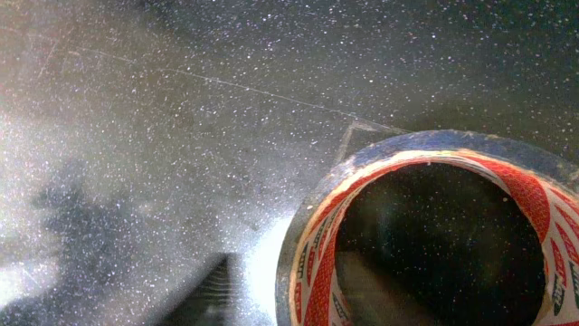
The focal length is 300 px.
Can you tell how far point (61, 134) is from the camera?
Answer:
224 mm
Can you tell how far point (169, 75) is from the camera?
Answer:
182 mm
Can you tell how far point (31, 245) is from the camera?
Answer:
229 mm
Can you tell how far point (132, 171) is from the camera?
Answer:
190 mm
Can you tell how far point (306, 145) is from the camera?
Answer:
143 mm
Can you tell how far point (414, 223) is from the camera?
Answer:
121 mm
